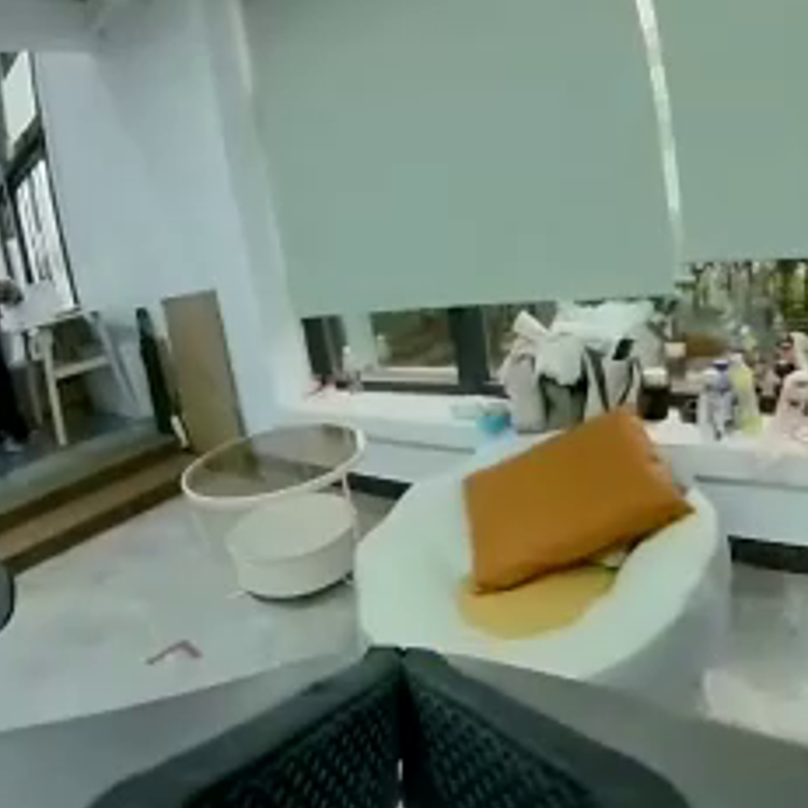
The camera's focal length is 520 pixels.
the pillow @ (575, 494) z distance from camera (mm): 1228
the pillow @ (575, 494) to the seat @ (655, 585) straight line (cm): 31.0
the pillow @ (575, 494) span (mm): 517
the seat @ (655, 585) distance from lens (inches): 38.1
